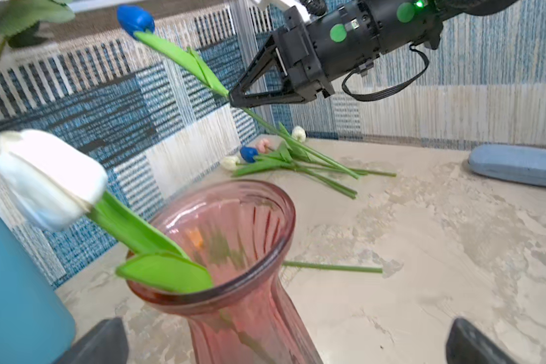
Sweeping your eyes across from the left edge, would the blue vase be seen after or before the midpoint?
Answer:
before
If I add a logo on one half, which half keeps it off the blue vase, left or right?
Answer:
right
